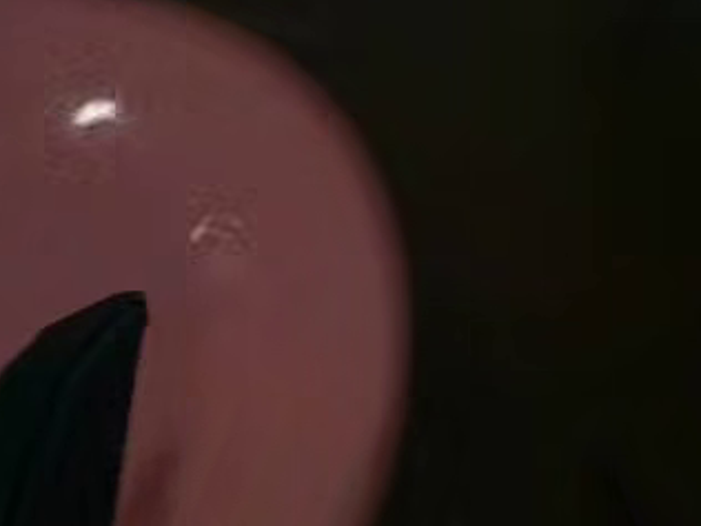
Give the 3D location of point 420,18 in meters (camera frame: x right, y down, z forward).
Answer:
(0.020, -0.071, 0.258)

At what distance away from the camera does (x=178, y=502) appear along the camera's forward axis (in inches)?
5.94

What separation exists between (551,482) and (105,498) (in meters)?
0.097

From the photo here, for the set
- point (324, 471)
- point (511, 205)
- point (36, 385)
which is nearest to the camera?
point (36, 385)

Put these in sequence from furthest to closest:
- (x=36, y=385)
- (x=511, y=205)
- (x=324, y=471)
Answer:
1. (x=511, y=205)
2. (x=324, y=471)
3. (x=36, y=385)

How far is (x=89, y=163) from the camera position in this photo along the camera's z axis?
0.208m

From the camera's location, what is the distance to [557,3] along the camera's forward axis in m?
0.265

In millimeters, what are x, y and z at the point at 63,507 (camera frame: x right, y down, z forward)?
(-25, 21, 78)

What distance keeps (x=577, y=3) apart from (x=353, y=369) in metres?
0.155

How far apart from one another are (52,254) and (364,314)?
0.071m

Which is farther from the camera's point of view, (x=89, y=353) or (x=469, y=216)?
(x=469, y=216)

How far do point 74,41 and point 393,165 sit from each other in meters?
0.085

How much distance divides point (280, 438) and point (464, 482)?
1.36 inches

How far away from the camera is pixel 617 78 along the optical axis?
24.1 centimetres

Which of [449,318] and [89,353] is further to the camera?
[449,318]

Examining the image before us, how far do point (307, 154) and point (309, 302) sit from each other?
38 millimetres

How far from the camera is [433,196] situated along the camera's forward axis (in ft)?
0.685

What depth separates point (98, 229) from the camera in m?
0.196

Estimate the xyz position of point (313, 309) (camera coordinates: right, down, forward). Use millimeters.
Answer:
(-7, 9, 172)

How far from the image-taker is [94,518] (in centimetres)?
8.7

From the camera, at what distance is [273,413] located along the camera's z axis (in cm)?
16.0

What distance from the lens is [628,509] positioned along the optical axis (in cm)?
16.2

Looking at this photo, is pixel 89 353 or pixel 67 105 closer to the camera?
pixel 89 353
